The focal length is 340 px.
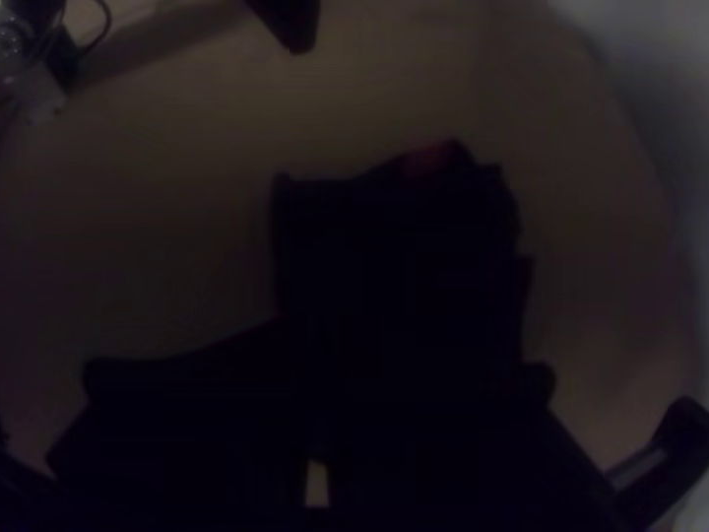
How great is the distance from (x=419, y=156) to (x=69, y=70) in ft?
1.124

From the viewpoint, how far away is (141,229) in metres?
0.197

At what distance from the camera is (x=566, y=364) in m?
0.216

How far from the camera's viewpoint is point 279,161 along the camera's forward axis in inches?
8.76

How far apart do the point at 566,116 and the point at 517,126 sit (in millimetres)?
84

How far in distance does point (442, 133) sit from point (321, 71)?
0.113 metres

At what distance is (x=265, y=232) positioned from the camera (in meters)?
0.209

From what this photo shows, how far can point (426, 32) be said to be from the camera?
0.281 meters

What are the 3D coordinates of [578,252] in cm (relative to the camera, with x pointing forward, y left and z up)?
(24.0, -19.0, 0.5)

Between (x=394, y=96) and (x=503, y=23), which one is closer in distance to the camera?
(x=394, y=96)

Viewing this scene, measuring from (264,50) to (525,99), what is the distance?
0.837 feet

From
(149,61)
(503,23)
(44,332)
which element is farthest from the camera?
(503,23)

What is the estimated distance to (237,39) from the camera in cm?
24.8

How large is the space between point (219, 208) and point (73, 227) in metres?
0.123

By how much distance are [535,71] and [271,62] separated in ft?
0.932

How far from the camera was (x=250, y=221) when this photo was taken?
210 mm

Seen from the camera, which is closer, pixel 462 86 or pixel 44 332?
pixel 44 332

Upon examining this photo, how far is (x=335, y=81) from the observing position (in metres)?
0.247

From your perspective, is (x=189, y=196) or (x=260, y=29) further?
(x=260, y=29)

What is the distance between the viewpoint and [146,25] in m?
0.242

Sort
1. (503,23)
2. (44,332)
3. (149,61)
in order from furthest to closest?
(503,23) > (149,61) > (44,332)

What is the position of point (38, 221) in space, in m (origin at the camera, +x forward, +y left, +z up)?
(0.182, 0.253, 0.027)

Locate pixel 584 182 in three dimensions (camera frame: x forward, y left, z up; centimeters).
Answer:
(26.0, -22.1, 7.0)
